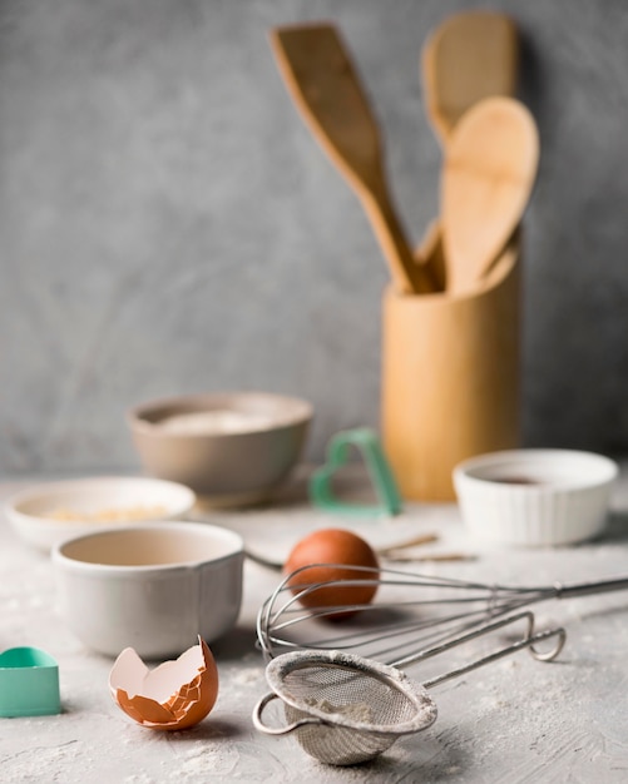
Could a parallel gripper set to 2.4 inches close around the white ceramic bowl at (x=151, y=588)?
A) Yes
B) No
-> B) No
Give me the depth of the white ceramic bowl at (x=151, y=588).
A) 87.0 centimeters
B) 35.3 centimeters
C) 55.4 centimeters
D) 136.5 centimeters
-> A) 87.0 centimeters
